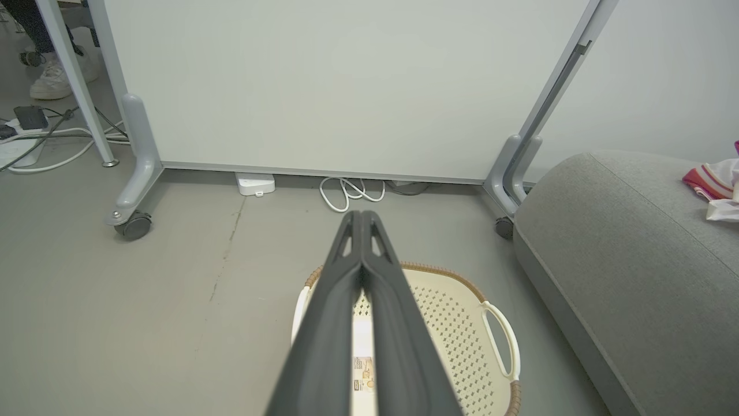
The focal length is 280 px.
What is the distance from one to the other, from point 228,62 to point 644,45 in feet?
3.237

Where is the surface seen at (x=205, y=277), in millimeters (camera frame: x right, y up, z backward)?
(-325, -154, -556)

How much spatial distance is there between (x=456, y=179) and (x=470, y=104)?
0.794 feet

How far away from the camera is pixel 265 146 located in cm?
69.8

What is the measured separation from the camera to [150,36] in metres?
0.513

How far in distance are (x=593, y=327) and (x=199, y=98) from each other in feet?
2.859

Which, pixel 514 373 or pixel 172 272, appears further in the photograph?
pixel 172 272

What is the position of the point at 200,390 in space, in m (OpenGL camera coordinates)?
(-0.254, -0.288, -0.414)

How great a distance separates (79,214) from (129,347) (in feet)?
1.254

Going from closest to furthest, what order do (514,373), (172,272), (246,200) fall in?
1. (514,373)
2. (172,272)
3. (246,200)

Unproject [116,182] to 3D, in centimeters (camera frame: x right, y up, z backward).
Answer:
(-65.2, 4.7, -70.9)

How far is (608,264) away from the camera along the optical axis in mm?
444

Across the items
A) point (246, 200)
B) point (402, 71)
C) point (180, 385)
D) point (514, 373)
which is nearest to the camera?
point (514, 373)

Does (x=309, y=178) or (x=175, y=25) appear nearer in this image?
(x=175, y=25)

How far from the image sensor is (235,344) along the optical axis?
47.1 centimetres

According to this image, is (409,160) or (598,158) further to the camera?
(409,160)

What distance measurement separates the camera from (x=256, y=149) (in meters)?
0.699

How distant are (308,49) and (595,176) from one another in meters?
0.604

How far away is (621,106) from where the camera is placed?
77.4 cm

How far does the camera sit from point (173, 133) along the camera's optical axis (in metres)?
0.641

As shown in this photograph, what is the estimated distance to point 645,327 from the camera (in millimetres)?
380

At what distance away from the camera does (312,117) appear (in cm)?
66.7

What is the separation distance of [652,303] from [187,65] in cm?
89.0
